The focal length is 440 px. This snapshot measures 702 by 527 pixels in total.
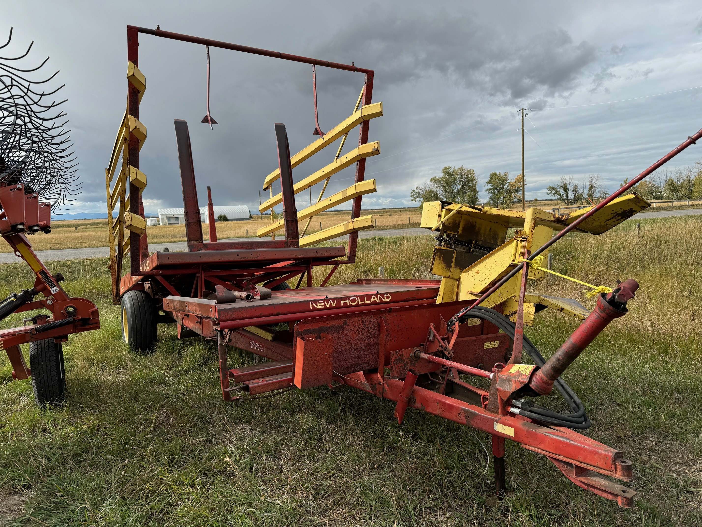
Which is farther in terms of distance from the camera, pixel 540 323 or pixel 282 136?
pixel 540 323

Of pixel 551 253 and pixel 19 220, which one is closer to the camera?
pixel 19 220

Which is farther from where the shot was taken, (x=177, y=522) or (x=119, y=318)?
(x=119, y=318)

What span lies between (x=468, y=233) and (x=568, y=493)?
5.71 feet

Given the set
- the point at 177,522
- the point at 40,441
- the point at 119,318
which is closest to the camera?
the point at 177,522

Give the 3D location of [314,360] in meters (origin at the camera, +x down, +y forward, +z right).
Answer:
(0.53, 2.39, -0.20)

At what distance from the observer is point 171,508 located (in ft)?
7.86

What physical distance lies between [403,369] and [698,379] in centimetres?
307

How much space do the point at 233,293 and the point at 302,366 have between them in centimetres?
72

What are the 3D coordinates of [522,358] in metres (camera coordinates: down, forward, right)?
(1.01, 4.67, 1.83)

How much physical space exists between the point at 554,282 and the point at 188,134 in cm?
749

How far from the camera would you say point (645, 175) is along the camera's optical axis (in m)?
1.60

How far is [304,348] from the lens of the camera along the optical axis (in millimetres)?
2354

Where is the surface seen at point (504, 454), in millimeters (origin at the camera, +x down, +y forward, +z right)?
(1008, 2316, 807)

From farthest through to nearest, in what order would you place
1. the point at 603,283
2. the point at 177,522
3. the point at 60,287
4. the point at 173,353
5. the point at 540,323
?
1. the point at 603,283
2. the point at 540,323
3. the point at 173,353
4. the point at 60,287
5. the point at 177,522

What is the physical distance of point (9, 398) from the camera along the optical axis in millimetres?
4031

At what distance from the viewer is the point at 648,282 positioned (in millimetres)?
7777

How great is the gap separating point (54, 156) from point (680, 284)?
9.05 meters

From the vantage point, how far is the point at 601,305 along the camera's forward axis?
1.60 meters

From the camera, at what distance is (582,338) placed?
5.49 feet

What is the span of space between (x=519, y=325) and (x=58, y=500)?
2.70 m

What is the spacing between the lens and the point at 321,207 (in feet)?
17.1

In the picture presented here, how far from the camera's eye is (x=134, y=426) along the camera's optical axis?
323 centimetres
